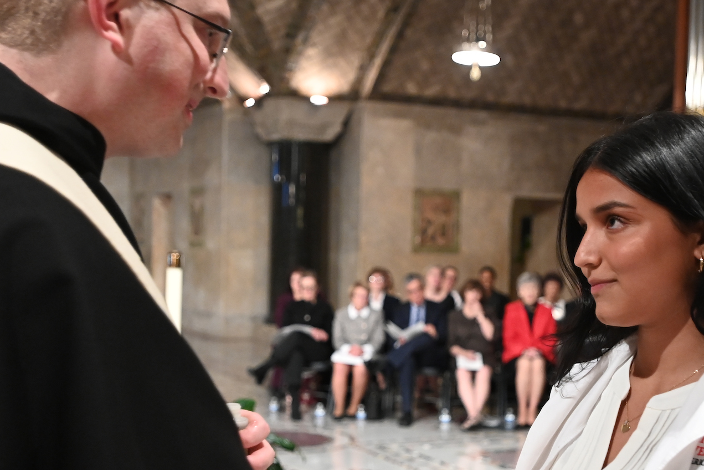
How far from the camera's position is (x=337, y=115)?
1514 centimetres

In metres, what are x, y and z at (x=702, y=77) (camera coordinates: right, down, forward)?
(3.67, -1.64, 10.57)

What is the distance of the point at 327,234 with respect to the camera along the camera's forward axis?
51.6 feet

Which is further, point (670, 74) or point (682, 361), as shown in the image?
point (670, 74)

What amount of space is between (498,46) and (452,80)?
862 mm

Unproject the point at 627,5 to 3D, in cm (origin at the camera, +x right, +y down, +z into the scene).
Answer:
(399, -331, 1474)

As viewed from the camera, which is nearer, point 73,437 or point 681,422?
point 73,437

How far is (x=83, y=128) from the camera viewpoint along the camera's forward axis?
1239 mm

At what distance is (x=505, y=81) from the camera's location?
50.8 ft

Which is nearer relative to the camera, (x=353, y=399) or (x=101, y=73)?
(x=101, y=73)

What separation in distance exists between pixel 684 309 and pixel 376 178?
13364mm

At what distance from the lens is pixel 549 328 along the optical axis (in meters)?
8.97

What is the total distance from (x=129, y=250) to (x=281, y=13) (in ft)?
42.4

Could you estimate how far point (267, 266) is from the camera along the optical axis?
16085 millimetres

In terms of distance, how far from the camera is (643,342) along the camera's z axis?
1.76 metres

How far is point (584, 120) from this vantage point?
16.4 m

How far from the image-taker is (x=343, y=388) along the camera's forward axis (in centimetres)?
931

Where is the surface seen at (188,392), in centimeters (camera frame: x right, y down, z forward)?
(-17, 17, 108)

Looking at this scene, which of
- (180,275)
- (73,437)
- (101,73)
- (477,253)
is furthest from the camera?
(477,253)

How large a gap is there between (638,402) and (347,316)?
792 centimetres

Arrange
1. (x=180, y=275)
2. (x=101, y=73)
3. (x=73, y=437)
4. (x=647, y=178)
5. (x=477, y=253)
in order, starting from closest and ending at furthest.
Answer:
(x=73, y=437), (x=101, y=73), (x=647, y=178), (x=180, y=275), (x=477, y=253)

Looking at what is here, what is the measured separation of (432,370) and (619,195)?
25.3 ft

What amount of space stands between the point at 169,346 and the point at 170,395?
5 cm
